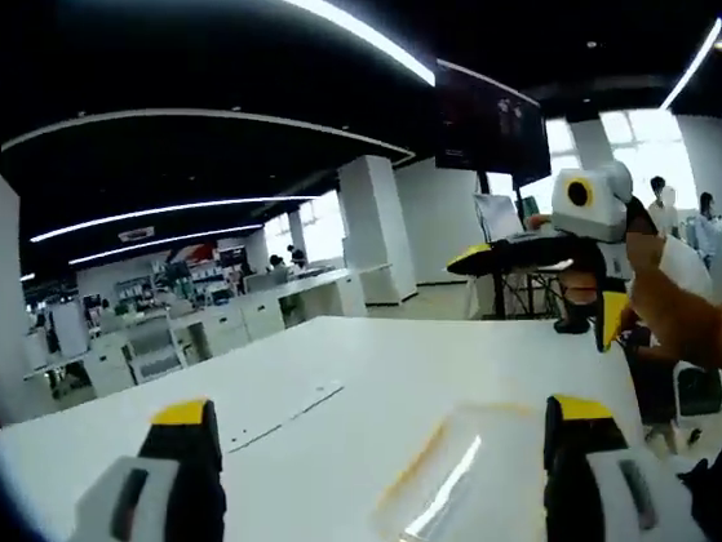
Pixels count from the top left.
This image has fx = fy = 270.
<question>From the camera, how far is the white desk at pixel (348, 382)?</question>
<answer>0.58 metres</answer>
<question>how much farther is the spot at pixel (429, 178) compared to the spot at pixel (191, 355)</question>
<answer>2.53 metres</answer>
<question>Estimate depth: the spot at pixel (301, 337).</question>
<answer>1.01 metres</answer>
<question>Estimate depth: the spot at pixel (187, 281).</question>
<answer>5.12 metres</answer>
